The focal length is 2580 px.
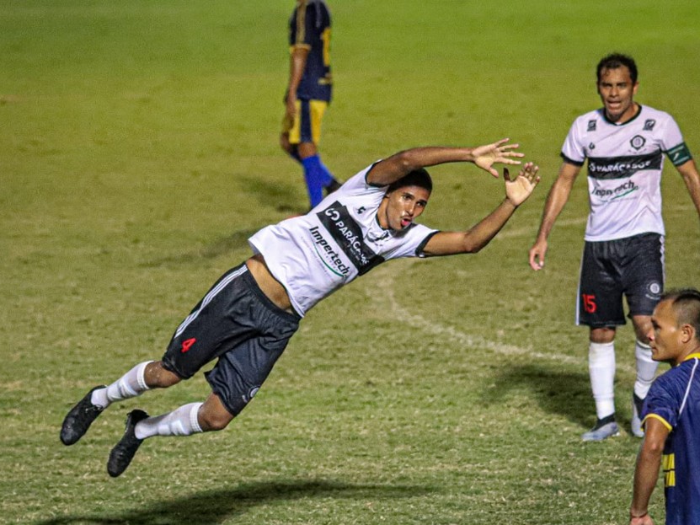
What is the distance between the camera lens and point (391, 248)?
1384 centimetres

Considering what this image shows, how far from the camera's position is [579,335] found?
847 inches

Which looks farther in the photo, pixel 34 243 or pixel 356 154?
pixel 356 154

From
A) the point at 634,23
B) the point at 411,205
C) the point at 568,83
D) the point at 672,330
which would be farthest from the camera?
the point at 634,23

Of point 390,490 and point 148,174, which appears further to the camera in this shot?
point 148,174

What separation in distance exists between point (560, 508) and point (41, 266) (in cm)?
1293

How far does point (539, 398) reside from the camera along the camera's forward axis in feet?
61.2

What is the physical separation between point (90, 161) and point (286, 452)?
21.9m

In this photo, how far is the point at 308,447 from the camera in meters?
17.0

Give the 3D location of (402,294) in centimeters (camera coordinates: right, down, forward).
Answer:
(50, 30, 2444)

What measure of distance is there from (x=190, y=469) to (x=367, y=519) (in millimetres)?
2042

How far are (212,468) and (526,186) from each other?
157 inches

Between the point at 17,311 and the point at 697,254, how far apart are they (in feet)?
23.5

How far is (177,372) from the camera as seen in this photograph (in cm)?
1430

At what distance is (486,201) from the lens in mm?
31954

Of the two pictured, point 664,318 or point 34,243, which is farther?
point 34,243

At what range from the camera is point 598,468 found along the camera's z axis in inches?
626

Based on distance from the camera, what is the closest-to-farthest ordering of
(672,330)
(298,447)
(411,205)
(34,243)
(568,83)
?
(672,330)
(411,205)
(298,447)
(34,243)
(568,83)

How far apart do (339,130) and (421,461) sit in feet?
84.6

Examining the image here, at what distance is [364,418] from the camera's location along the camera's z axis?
17938 mm

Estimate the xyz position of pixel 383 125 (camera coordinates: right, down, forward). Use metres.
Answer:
(0.55, -2.26, 42.34)

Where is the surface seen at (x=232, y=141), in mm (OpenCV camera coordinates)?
(-1896, -1936, 41405)

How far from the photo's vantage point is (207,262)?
2683 centimetres
